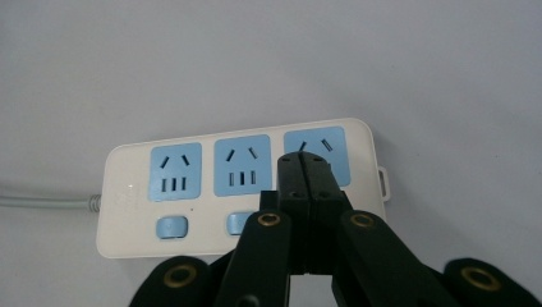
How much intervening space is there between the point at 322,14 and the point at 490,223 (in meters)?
0.177

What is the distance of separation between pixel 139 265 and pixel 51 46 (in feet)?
0.741

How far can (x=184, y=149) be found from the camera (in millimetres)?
170

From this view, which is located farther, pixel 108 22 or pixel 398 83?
pixel 108 22

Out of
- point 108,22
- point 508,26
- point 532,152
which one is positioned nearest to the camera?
point 532,152

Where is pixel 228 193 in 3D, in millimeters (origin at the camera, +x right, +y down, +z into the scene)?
(-24, 23, 156)

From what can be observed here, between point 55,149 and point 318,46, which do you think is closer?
point 318,46

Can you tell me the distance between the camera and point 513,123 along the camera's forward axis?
6.48 inches

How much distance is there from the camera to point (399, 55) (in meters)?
0.191

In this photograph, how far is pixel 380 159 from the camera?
0.176 metres

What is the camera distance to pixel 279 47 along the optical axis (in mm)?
211

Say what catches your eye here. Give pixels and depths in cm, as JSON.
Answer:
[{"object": "strip", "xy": [243, 186], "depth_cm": 15.6}]

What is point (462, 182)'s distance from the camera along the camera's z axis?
163 millimetres

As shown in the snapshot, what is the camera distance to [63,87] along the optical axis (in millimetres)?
244

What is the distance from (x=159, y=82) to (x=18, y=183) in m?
0.141

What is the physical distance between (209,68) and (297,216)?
17.8 centimetres

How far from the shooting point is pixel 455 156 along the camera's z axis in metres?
0.167

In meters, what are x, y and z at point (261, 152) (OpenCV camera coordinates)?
(-0.005, 0.000, 0.159)
